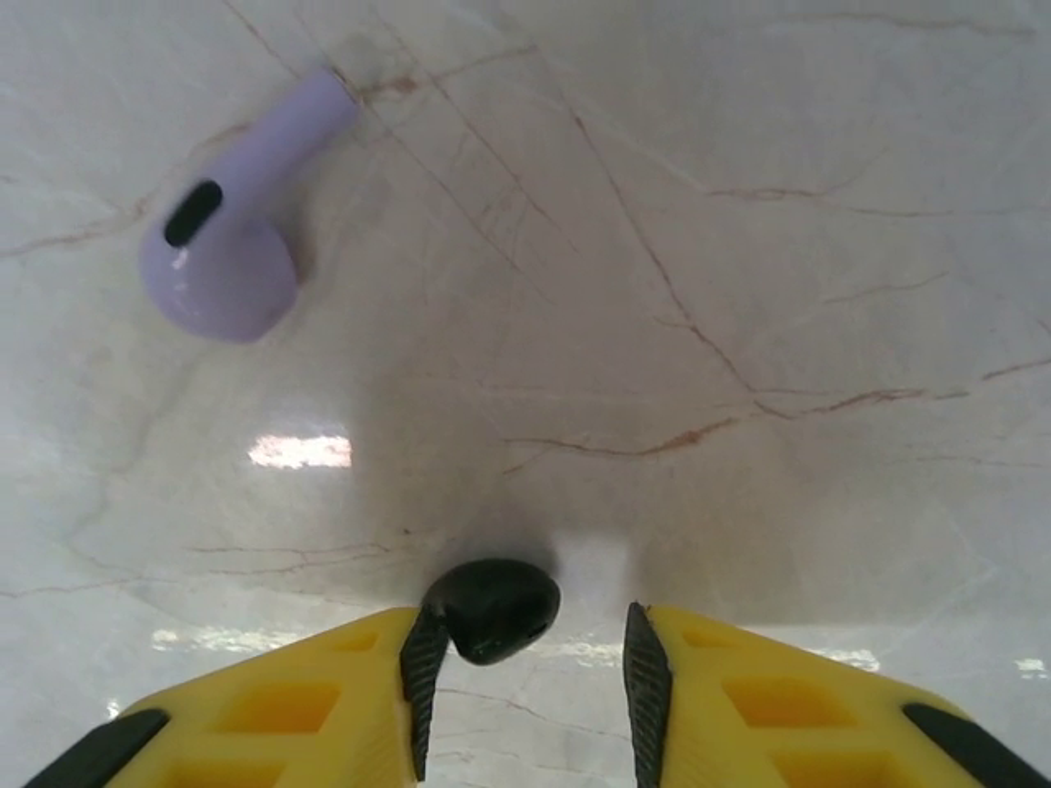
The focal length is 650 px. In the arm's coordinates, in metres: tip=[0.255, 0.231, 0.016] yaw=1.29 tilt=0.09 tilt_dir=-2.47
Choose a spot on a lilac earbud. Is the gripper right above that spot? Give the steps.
Lilac earbud: at (217, 270)
Where the gripper would land: (528, 639)
Offset right in the picture ~ -0.031 m
Offset up in the picture ~ 0.054 m
Picture right, in the arm's axes = (cos(yaw), sin(yaw)) = (cos(1.29), sin(1.29)) = (0.277, 0.961)
Picture up, in the arm's axes = (-sin(yaw), cos(yaw)) = (-0.961, 0.277)
Move = offset right * picture right + offset up * picture up = -0.031 * (0.277, 0.961) + 0.054 * (-0.961, 0.277) = (-0.060, -0.015) m
Target = tip + move = (0.255, 0.231) + (-0.060, -0.015) = (0.195, 0.216) m
Distance to move = sqrt((-0.060)**2 + (-0.015)**2) = 0.062 m
Lined up (within 0.02 m)? 0.062 >= 0.02, so no
